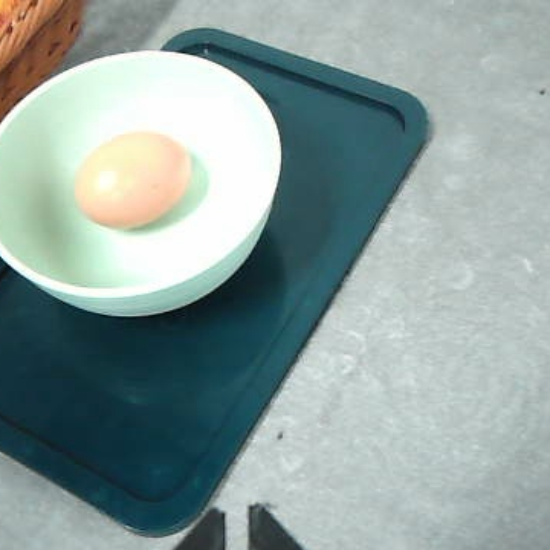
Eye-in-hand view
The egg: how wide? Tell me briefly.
2.2 in wide.
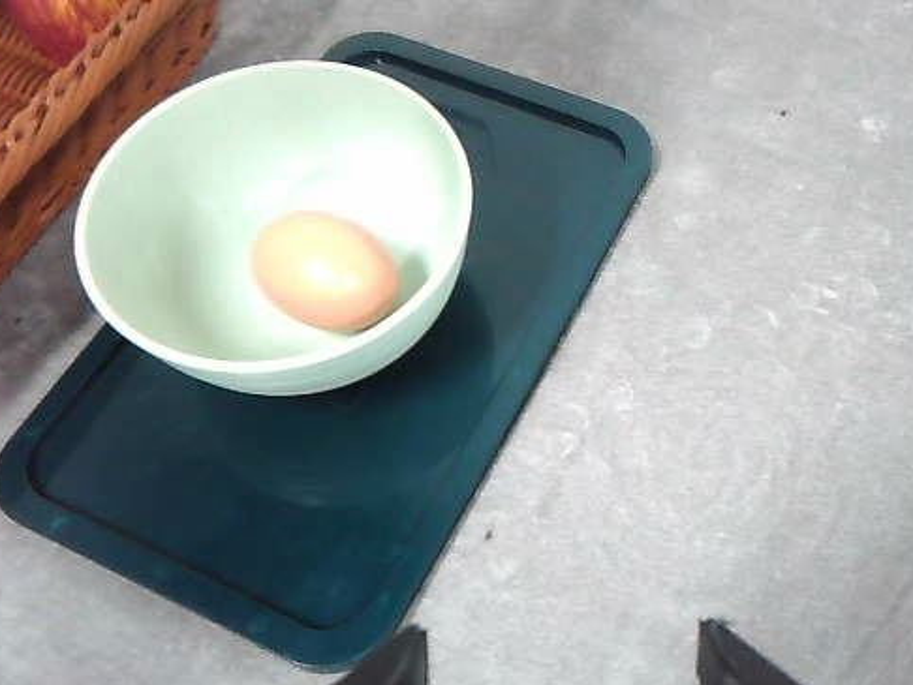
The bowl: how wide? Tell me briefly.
5.1 in wide.
